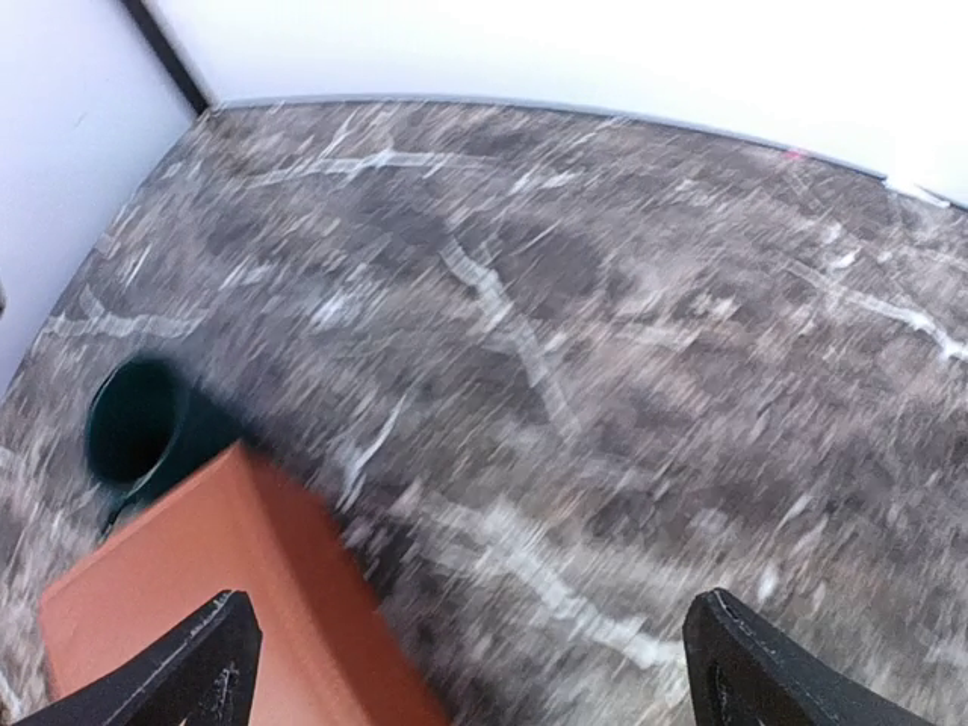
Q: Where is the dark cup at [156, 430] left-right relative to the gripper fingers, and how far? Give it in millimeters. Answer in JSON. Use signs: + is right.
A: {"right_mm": -207}
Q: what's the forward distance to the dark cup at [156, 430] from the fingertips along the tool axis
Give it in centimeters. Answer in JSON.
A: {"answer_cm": 18.6}
